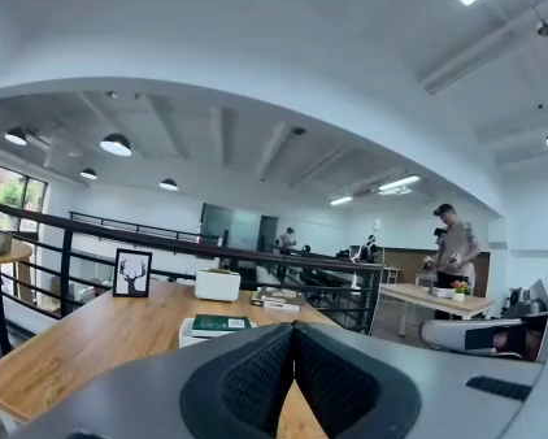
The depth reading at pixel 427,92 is 7 feet.
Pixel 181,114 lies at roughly 13 feet from the camera.
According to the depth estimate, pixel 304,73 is 5 feet from the camera.
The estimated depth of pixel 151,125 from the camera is 14 feet.
